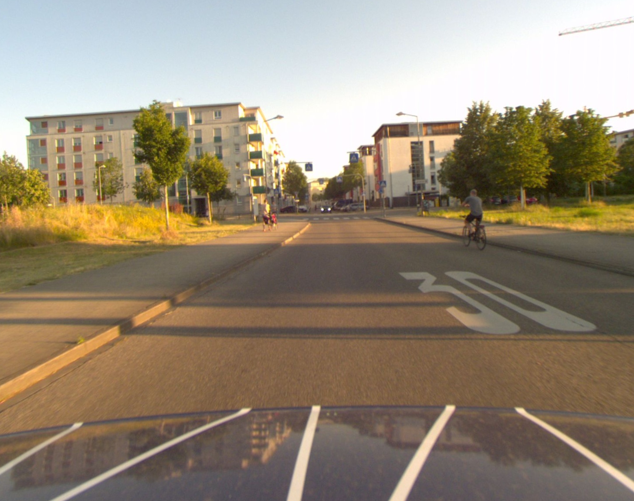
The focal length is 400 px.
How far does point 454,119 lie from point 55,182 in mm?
69277

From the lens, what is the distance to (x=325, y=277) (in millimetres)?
8597

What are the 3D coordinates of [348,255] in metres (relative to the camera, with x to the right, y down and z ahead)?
(0.95, 0.11, 11.96)

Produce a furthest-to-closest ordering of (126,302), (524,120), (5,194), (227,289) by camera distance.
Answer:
(5,194) > (524,120) > (227,289) > (126,302)

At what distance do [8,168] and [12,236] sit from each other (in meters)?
24.0

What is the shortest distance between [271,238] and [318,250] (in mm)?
4690

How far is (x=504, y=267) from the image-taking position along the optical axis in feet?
30.7

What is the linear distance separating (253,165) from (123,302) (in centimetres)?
5988

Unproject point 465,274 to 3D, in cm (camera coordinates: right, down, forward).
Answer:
(319, 48, 860)

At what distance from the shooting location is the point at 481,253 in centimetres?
1164

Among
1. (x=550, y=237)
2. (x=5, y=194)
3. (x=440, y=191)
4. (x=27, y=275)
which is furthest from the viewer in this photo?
(x=440, y=191)

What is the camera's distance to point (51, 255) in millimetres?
12982

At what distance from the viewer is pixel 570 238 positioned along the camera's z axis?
13.1 metres

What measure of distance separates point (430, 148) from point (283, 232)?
5527cm

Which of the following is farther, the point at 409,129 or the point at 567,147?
the point at 409,129

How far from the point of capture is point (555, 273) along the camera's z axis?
8439 millimetres

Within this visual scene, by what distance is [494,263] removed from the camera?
993 cm

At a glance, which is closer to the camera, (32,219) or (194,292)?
(194,292)

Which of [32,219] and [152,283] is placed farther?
[32,219]

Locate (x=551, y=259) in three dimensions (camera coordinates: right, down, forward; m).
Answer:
(5.86, 0.20, 9.98)

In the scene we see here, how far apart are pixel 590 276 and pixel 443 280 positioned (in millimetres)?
2958

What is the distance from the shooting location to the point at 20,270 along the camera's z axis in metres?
10.7

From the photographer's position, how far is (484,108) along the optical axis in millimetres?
38085
